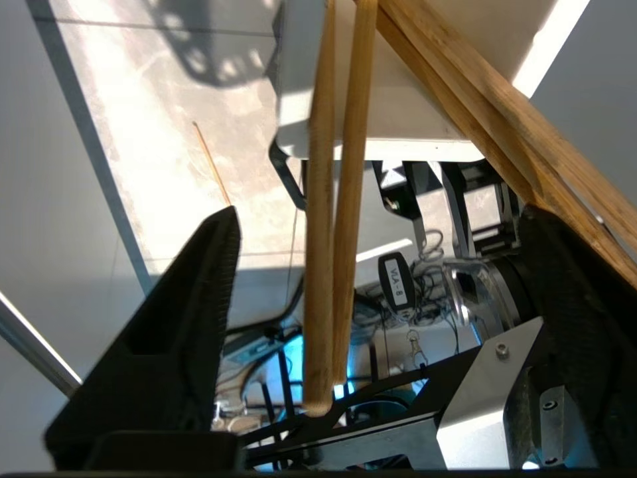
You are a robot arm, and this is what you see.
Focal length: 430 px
For this image, is the camera closer to the surface at (2, 396) or not, when compared with the surface at (439, 436)? (Y/N)
N
What's the as-the-crow-flies distance from the surface at (22, 182) to the surface at (502, 429) in m?
~0.554 m
What's the z-distance of the surface at (42, 334) from the camera in m?
~0.521 m
How far from the camera would you say the surface at (137, 68) is in m?
~0.718 m
What is the distance between the surface at (2, 396) and the surface at (10, 317), measured point to point in m?
~0.077 m
How far from the camera would you say the surface at (10, 317) is in m?
~0.456 m
What's the range from the camera to the surface at (502, 429) in m?
~0.304 m
